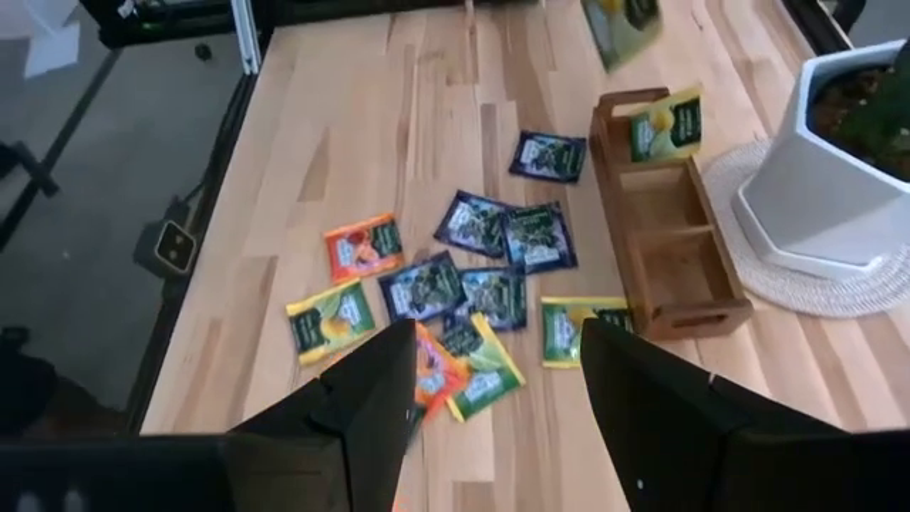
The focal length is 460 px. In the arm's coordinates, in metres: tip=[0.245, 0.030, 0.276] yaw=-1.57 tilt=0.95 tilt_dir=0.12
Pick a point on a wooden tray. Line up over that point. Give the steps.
Wooden tray: at (659, 272)
Where the gripper would land: (539, 489)
Offset right in the picture ≈ 0.123 m
Offset up in the picture ≈ 0.175 m
Picture right, in the arm's axes = (cos(yaw), sin(yaw)) = (cos(-1.57), sin(-1.57)) = (0.001, -1.000)
Picture up, in the arm's axes = (-sin(yaw), cos(yaw)) = (1.000, 0.001)
Move = offset right · picture right + offset up · picture up = 0.123 · (0.001, -1.000) + 0.175 · (1.000, 0.001) = (0.175, -0.123) m
New position = tip + move = (0.245, 0.030) + (0.175, -0.123) = (0.420, -0.093) m
Length of the move = √(0.175² + (-0.123)²) = 0.214 m
Already lined up (within 0.02 m)? 0.214 ≥ 0.02, so no
